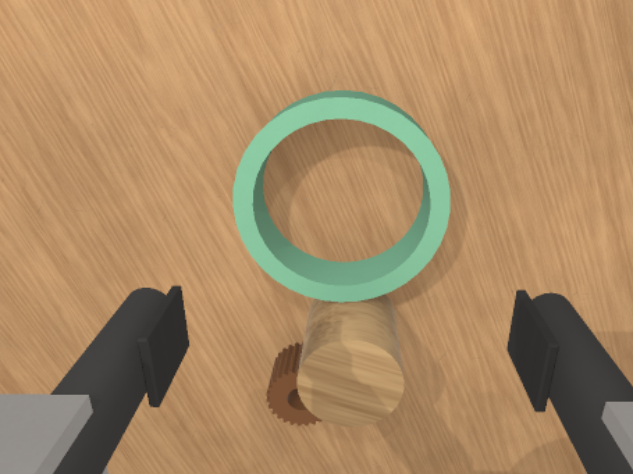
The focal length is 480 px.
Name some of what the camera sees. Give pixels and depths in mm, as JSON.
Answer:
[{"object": "cylinder", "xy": [351, 362], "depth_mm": 203}, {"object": "gear", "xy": [283, 387], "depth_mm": 246}]

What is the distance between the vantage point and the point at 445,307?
0.248 meters

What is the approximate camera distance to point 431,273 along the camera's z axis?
0.788 feet

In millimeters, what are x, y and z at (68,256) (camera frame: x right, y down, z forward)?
(-124, 9, 252)

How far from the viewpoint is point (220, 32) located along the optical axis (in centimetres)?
20.2

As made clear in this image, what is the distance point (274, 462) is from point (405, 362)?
0.105 m

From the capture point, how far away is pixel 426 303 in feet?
0.812

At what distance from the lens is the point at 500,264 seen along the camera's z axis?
0.772 ft

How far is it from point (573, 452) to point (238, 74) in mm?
280

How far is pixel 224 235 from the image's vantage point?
0.790ft

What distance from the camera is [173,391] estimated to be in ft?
0.927

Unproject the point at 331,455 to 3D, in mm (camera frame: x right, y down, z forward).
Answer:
(10, 129, 294)

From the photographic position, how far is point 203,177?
22.9 centimetres
